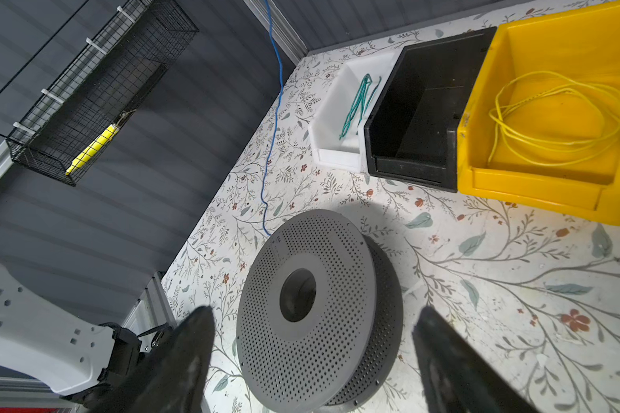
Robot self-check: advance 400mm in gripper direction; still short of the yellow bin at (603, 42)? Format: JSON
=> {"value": false}
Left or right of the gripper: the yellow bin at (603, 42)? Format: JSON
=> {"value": "right"}
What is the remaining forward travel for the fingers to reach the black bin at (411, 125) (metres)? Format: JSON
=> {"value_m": 0.332}
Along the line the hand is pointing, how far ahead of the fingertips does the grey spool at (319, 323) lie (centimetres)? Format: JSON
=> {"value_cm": 11.5}
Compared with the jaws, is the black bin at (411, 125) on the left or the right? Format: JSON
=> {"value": "right"}
